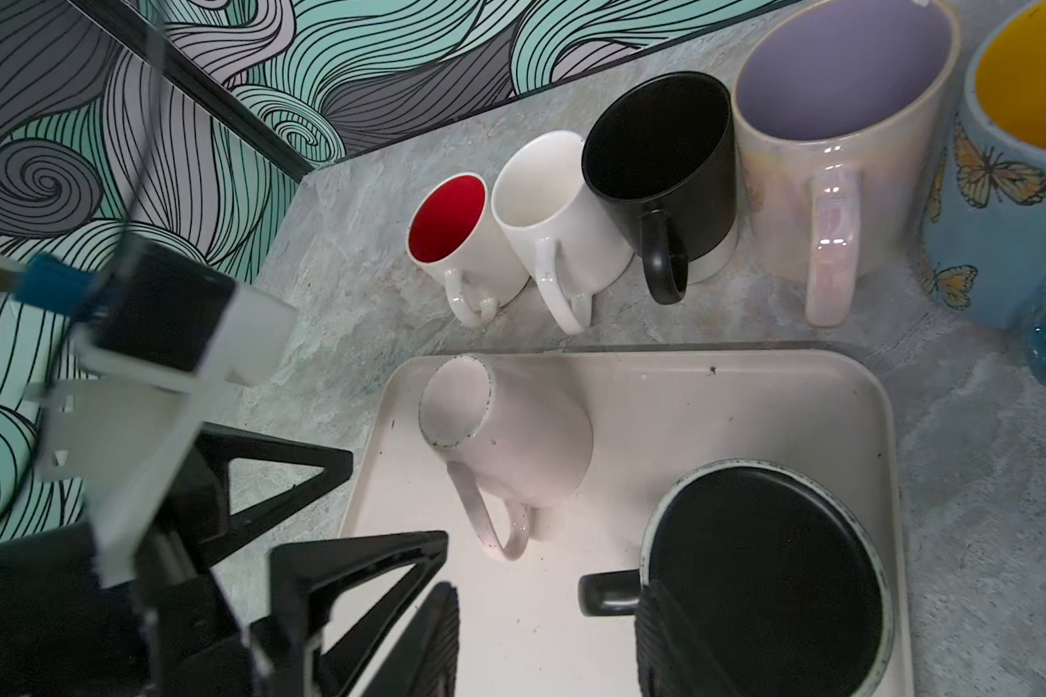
1. Which has the lower depth value, the blue mug at pixel (1038, 217) or the black mug at pixel (659, 149)?
The nearer one is the blue mug.
2. Estimate the real-world distance between the beige tray at pixel (794, 407) and the black mug at pixel (659, 149). Answer in cm.
My estimate is 17.6 cm.
3. Tell me the width of the white mug at pixel (507, 429) in the real world. Answer in cm.
I'd put it at 7.8 cm.
